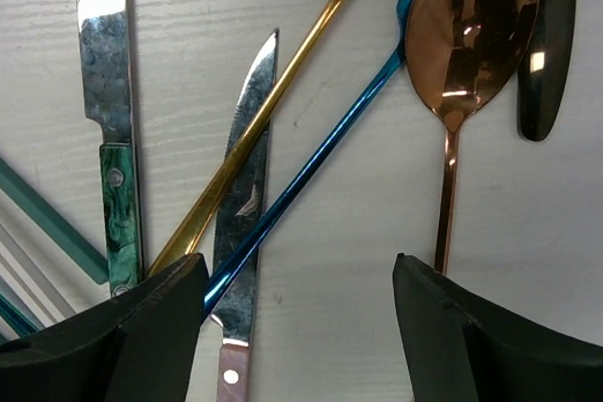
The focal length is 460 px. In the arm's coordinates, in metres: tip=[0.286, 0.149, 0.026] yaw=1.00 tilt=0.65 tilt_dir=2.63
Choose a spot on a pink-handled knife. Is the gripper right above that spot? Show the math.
Pink-handled knife: pixel (239, 284)
Spot straight below the gripper: (301, 243)
Offset right in the image: about -0.024 m
Offset up in the image: about -0.016 m
Image right, in the arm's axes = (cos(yaw), sin(yaw)) = (cos(1.00), sin(1.00)) = (0.540, 0.841)
Image up, in the arm's axes = (-sin(yaw), cos(yaw)) = (-0.841, 0.540)
Move = offset right * image right + offset up * image up = -0.024 * (0.540, 0.841) + (-0.016) * (-0.841, 0.540) = (0.000, -0.029) m
Goal = tip + move = (0.286, 0.149) + (0.000, -0.029) = (0.286, 0.120) m
Length of the move = sqrt(0.000^2 + (-0.029)^2) = 0.029 m
Lined up (within 0.02 m)? 0.029 >= 0.02, so no
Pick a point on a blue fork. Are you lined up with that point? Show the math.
Blue fork: pixel (307, 173)
Spot straight below the gripper: (301, 243)
Offset right in the image: about 0.002 m
Offset up in the image: about 0.026 m
Image right, in the arm's axes = (cos(yaw), sin(yaw)) = (cos(1.00), sin(1.00)) = (0.540, 0.841)
Image up, in the arm's axes = (-sin(yaw), cos(yaw)) = (-0.841, 0.540)
Move = offset right * image right + offset up * image up = 0.002 * (0.540, 0.841) + 0.026 * (-0.841, 0.540) = (-0.021, 0.016) m
Goal = tip + move = (0.286, 0.149) + (-0.021, 0.016) = (0.265, 0.165) m
Length of the move = sqrt((-0.021)^2 + 0.016^2) = 0.026 m
Lined up (within 0.02 m)? 0.026 >= 0.02, so no
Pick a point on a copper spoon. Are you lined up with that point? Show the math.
Copper spoon: pixel (470, 13)
Spot straight below the gripper: (301, 243)
Offset right in the image: about 0.051 m
Offset up in the image: about 0.077 m
Image right, in the arm's axes = (cos(yaw), sin(yaw)) = (cos(1.00), sin(1.00)) = (0.540, 0.841)
Image up, in the arm's axes = (-sin(yaw), cos(yaw)) = (-0.841, 0.540)
Move = offset right * image right + offset up * image up = 0.051 * (0.540, 0.841) + 0.077 * (-0.841, 0.540) = (-0.037, 0.084) m
Goal = tip + move = (0.286, 0.149) + (-0.037, 0.084) = (0.249, 0.233) m
Length of the move = sqrt((-0.037)^2 + 0.084^2) = 0.092 m
Lined up (within 0.02 m)? 0.092 >= 0.02, so no
